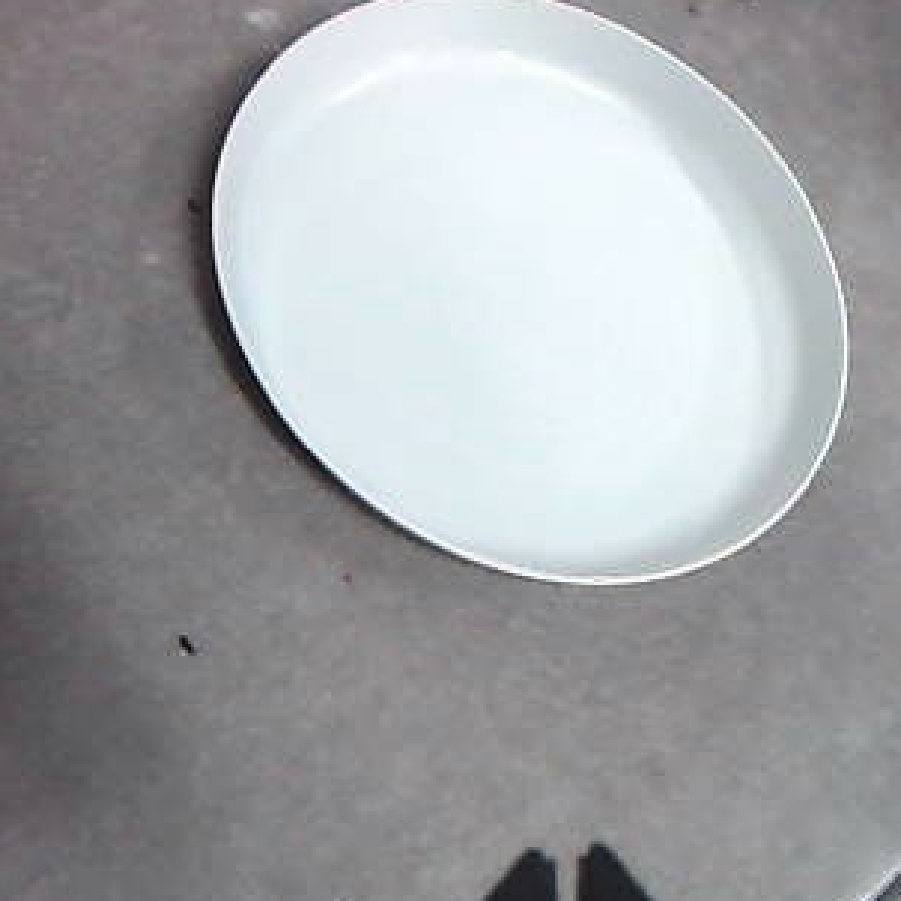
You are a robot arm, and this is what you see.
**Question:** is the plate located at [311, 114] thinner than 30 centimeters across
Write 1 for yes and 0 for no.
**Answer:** 1

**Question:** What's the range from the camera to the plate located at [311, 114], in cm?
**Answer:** 38.1 centimeters.

